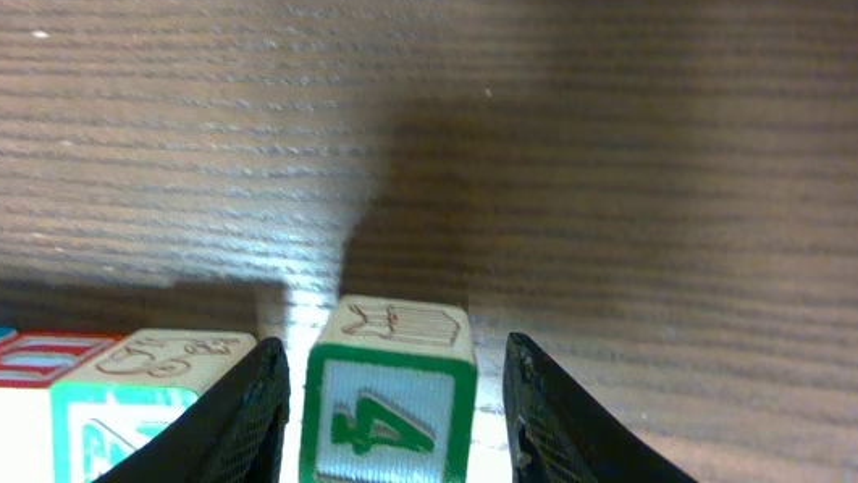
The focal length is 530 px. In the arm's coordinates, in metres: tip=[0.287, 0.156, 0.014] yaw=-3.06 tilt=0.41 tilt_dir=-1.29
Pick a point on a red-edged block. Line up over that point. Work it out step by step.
Red-edged block: at (29, 359)
Going straight down, the gripper lands at: (385, 382)
Error right in the image ~ -0.077 m
Error up in the image ~ -0.002 m
Image right, in the arm's axes = (cos(yaw), sin(yaw)) = (cos(-3.06), sin(-3.06)) = (-0.997, -0.082)
Image up, in the arm's axes = (-sin(yaw), cos(yaw)) = (0.082, -0.997)
Move = error right * image right + error up * image up = -0.077 * (-0.997, -0.082) + (-0.002) * (0.082, -0.997) = (0.077, 0.008) m
Target = tip + move = (0.287, 0.156) + (0.077, 0.008) = (0.364, 0.164) m
Distance to move = sqrt(0.077**2 + 0.008**2) = 0.077 m
Lined up to begin with (within 0.02 m)? 0.077 >= 0.02, so no
